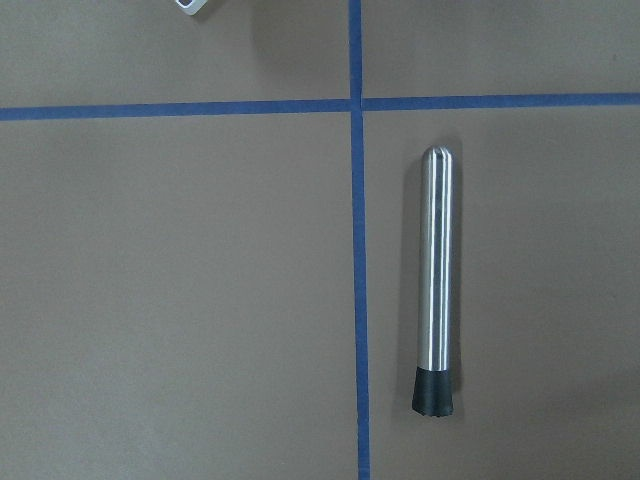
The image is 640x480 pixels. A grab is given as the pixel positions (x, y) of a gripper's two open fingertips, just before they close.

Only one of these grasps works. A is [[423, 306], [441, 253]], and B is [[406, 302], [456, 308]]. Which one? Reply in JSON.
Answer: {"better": "B", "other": "too_narrow"}

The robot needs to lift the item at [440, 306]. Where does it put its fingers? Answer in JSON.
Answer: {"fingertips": [[404, 279], [460, 280]]}

